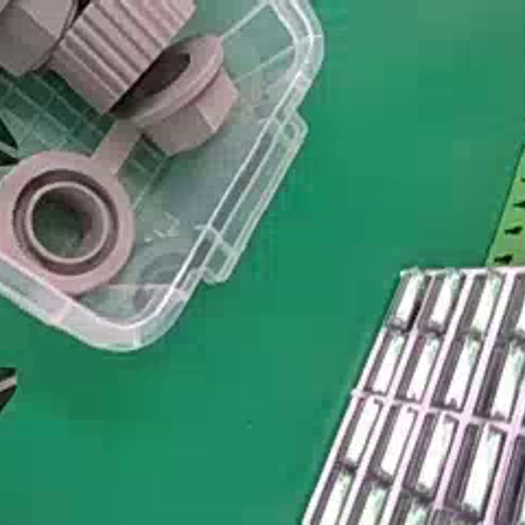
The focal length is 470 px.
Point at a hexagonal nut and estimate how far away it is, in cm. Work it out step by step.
Pixel: (187, 130)
Endpoints: (161, 146), (235, 88)
Span in pixels = sqrt((235 - 161)^2 + (146 - 88)^2) = 94 px
Real span ≈ 7.2 cm
Depth = focal length * real span / span in pixels = 470 * 7.2 / 94 = 36.0 cm
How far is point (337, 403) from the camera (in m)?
0.527
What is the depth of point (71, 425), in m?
0.373
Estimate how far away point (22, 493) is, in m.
0.352
